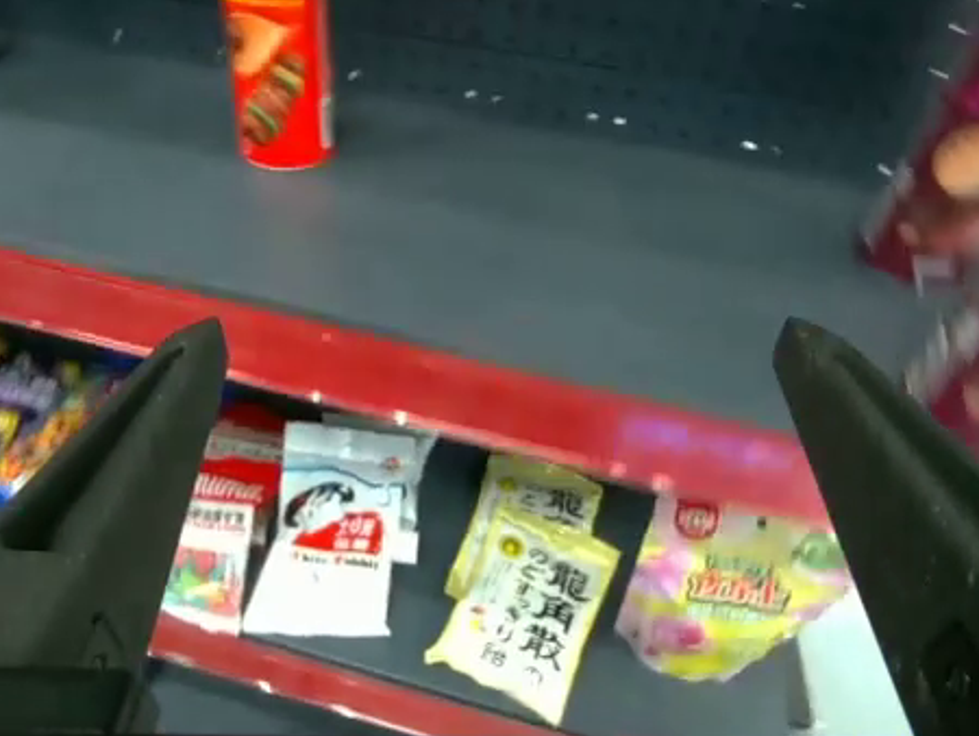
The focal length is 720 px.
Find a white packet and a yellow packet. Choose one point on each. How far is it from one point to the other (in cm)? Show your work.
White packet: at (349, 475), depth ≈ 75.3 cm
Yellow packet: at (523, 617), depth ≈ 68.6 cm
Offset across the image ≈ 21.5 cm
Depth offset = 75.3 - 68.6 = 6.7 cm
Distance = sqrt(offset across the image^2 + depth offset^2) = sqrt(21.5^2 + 6.7^2) = 22.5 cm
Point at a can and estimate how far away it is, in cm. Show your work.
Location: (292, 109)
Edge pixels: (232, 74), (329, 69)
Size in pixels = sqrt((329 - 232)^2 + (74 - 69)^2) = 97 px
Actual size ≈ 6.1 cm
Depth = focal length * actual size / size in pixels = 720 * 6.1 / 97 = 45.3 cm
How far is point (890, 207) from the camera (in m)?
0.428
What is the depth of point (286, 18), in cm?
42.0
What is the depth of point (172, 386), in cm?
10.4
